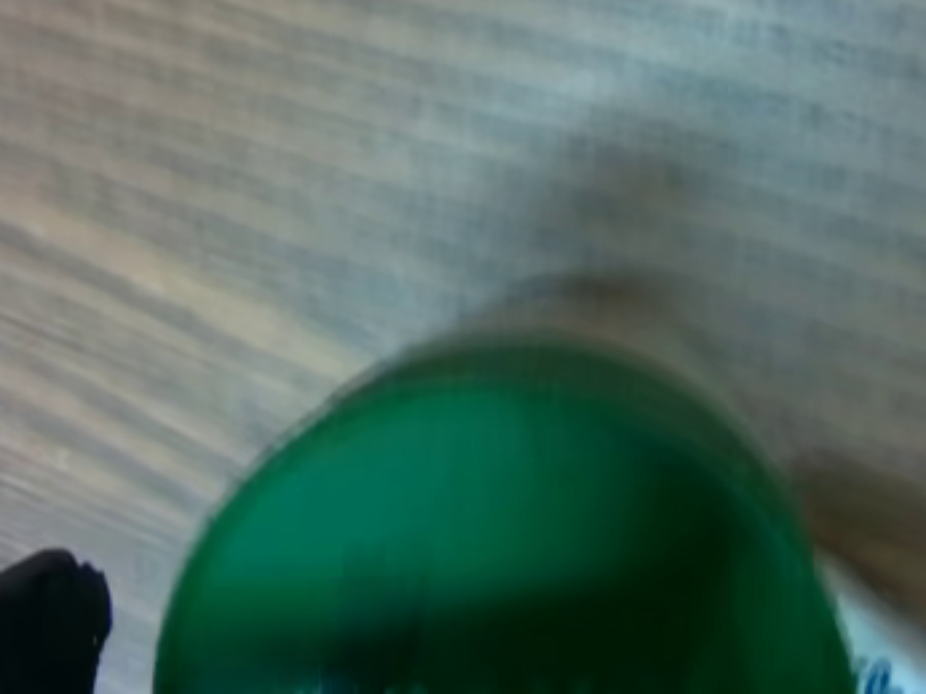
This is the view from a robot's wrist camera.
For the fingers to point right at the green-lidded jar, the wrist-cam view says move up.
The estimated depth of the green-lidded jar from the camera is 0.078 metres.
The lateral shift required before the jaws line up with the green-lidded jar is 0.004 metres left.
